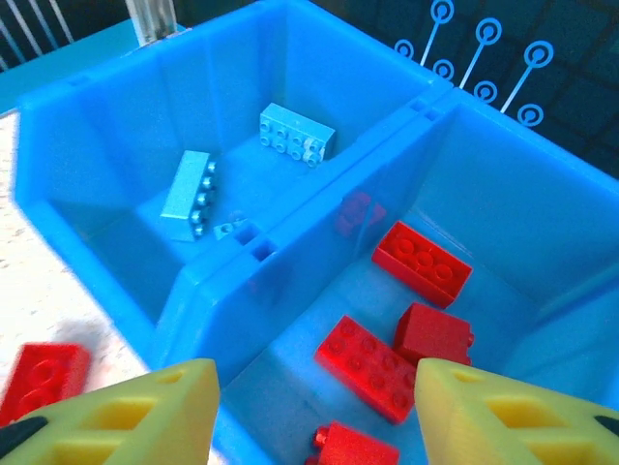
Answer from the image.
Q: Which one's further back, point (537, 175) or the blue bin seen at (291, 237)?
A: point (537, 175)
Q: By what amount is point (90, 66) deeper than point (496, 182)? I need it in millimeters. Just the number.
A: 188
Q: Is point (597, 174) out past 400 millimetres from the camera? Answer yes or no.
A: no
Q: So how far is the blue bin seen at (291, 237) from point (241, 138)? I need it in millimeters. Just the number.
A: 199
